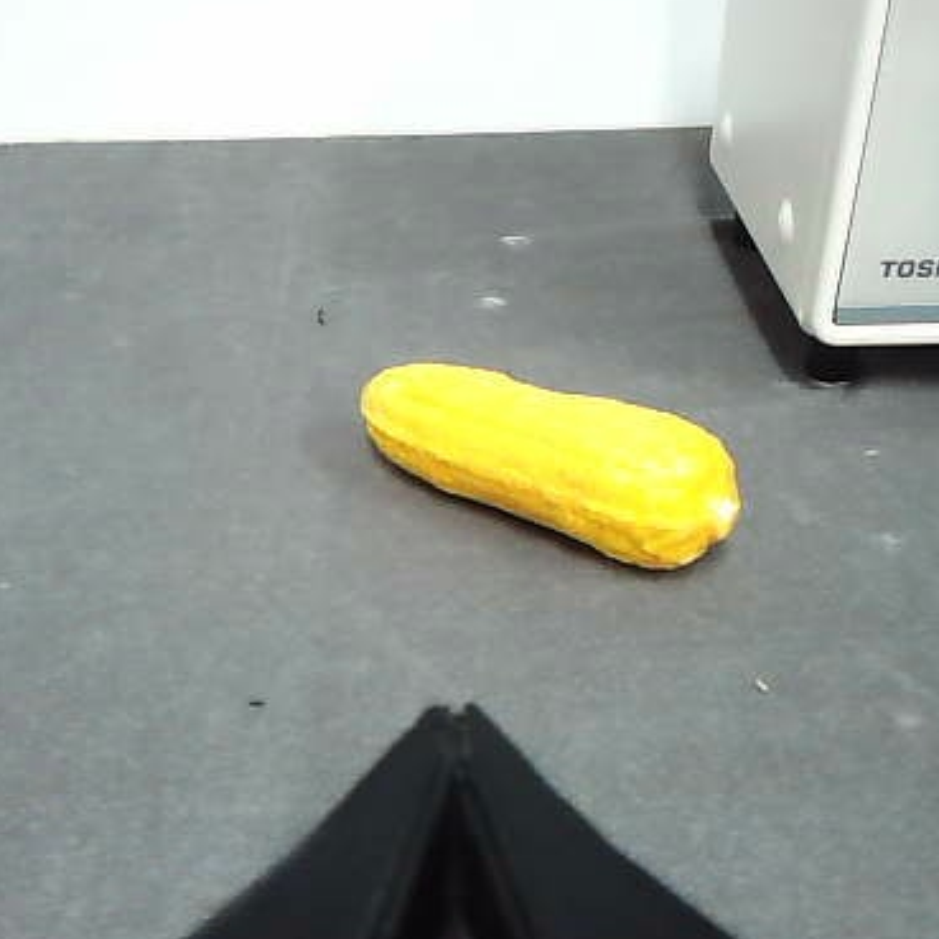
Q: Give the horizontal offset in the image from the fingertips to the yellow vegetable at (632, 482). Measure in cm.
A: right by 5.0
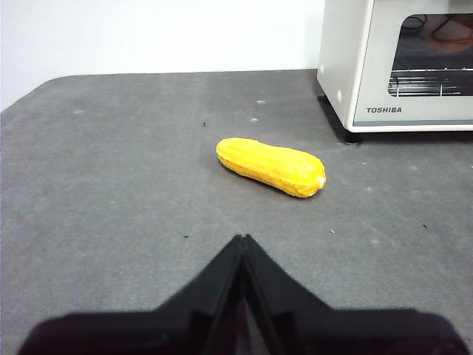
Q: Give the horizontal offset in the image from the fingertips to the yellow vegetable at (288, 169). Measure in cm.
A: right by 4.5
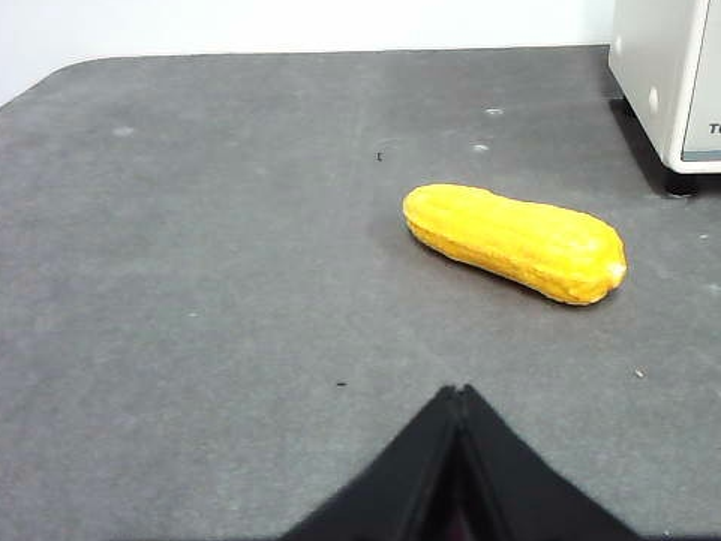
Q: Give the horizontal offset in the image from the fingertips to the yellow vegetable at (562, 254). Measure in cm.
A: right by 5.0
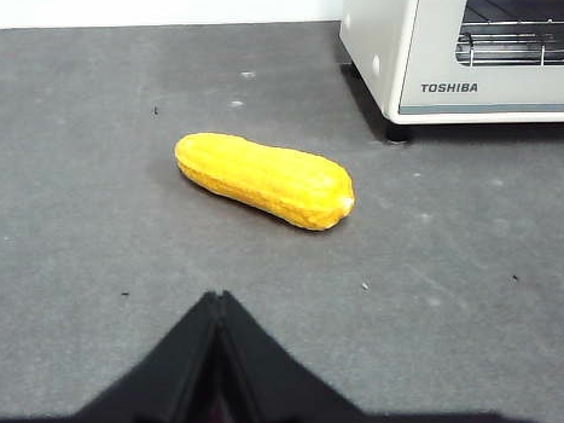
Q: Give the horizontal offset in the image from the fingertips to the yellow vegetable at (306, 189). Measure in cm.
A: right by 5.2
